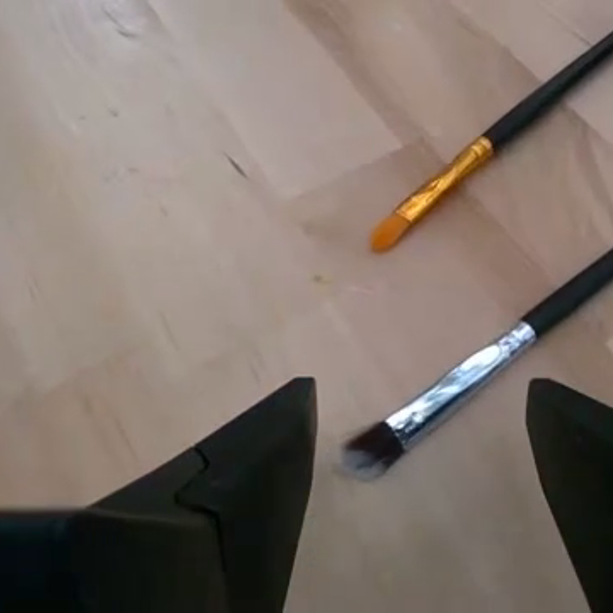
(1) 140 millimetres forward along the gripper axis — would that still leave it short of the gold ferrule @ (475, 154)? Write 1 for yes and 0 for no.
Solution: 0
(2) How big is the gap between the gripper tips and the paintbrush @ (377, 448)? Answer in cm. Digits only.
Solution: 1.9
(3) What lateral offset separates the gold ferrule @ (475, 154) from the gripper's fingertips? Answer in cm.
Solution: right: 1.8
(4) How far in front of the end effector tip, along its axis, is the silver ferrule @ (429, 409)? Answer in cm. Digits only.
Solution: 1.3
